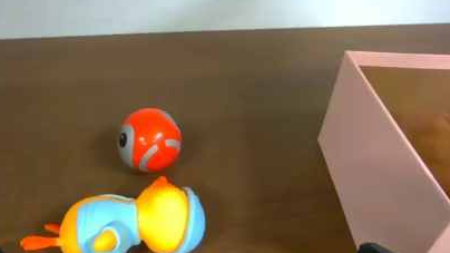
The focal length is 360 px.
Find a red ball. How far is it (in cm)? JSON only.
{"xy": [150, 135], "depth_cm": 31.0}
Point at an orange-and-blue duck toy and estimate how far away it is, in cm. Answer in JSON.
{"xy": [110, 221], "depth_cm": 23.7}
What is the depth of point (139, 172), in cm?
34.5
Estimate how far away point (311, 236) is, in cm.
28.8
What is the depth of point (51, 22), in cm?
58.9
